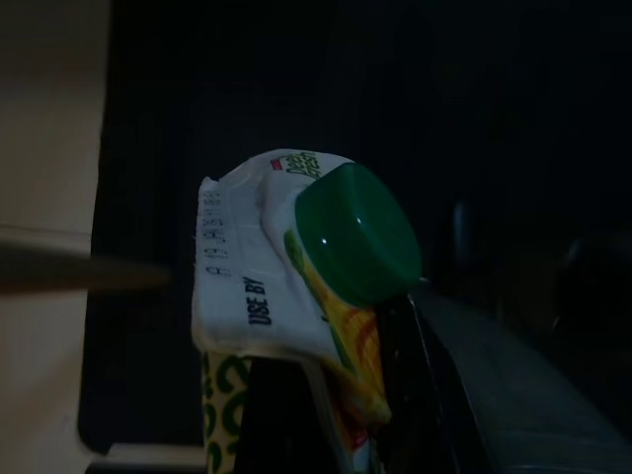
### I need the actual distance from the spot at [223, 242] to the round green screw cap at [357, 231], not the on-screen one.
A: 1.2 cm
B: 2.5 cm
C: 5.2 cm
B

### In this picture, how far from the camera is the round green screw cap at [357, 231]?
A: 12.5 cm
B: 6.8 cm
C: 3.7 cm
B

### What depth would a depth sensor at the camera report for the spot at [341, 289]?
A: 7.2 cm
B: 10.5 cm
A

### Camera-to-spot at [281, 159] range?
A: 20.0 cm
B: 10.9 cm
B

### Quick one: depth of the spot at [305, 161]?
A: 11.1 cm
B: 2.5 cm
C: 5.2 cm
D: 1.2 cm
A

